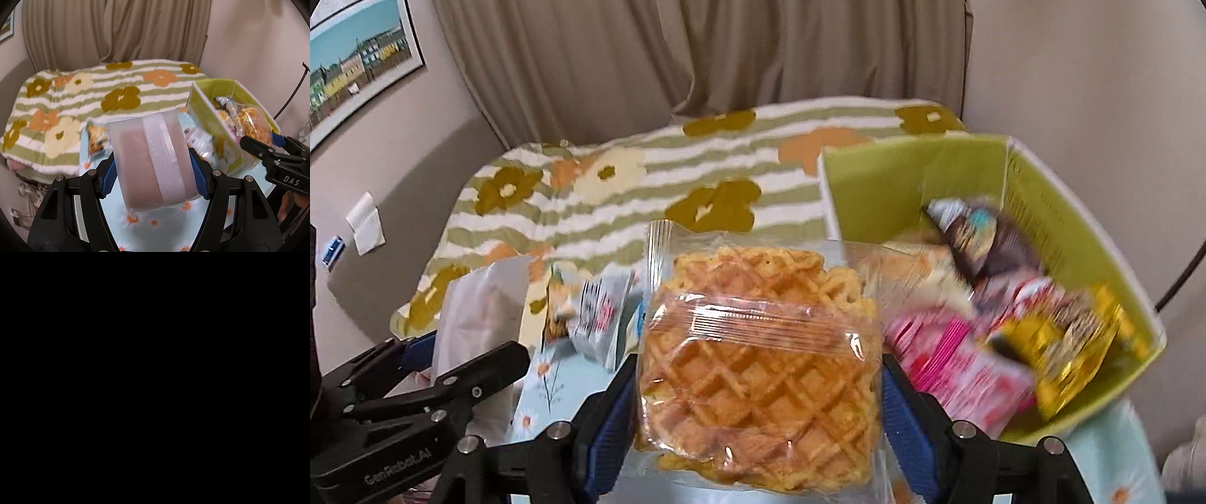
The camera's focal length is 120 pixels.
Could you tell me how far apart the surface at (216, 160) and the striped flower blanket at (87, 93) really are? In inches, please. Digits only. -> 33.7
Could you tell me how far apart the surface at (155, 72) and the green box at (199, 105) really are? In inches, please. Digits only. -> 29.0
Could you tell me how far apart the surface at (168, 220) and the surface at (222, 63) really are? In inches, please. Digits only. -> 47.7
